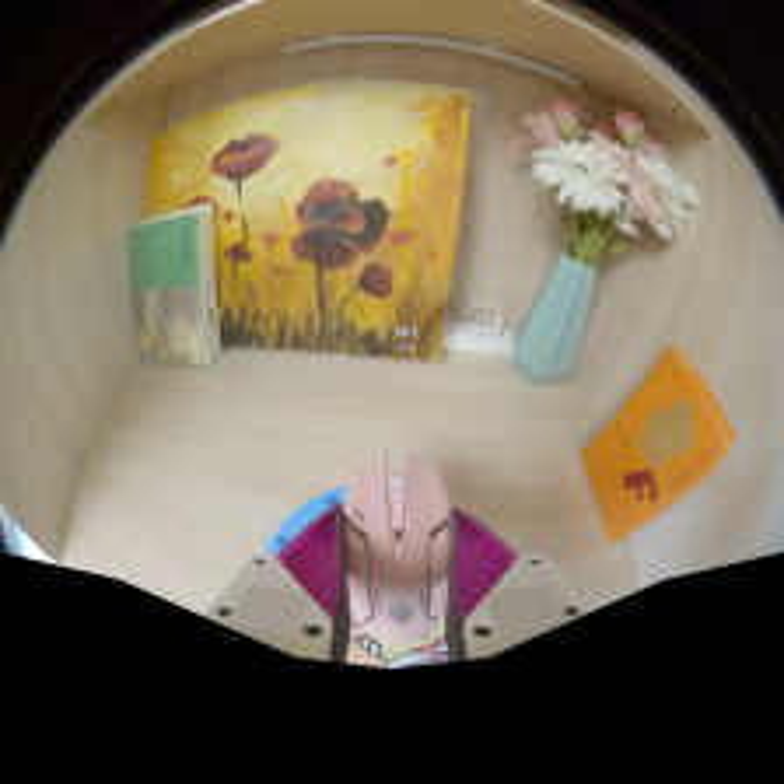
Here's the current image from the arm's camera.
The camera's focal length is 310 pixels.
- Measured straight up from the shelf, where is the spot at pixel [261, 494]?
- Approximately 0.0 cm.
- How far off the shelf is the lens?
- Approximately 28.4 cm.
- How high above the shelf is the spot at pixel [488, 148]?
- Approximately 31.5 cm.
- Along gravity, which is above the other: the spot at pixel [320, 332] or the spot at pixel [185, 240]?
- The spot at pixel [185, 240].
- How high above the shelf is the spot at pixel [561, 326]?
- Approximately 11.7 cm.
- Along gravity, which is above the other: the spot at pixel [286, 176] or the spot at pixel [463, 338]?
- The spot at pixel [286, 176].
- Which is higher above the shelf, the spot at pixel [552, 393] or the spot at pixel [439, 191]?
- The spot at pixel [439, 191].
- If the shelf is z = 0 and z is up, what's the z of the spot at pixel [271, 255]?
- Approximately 14.5 cm.
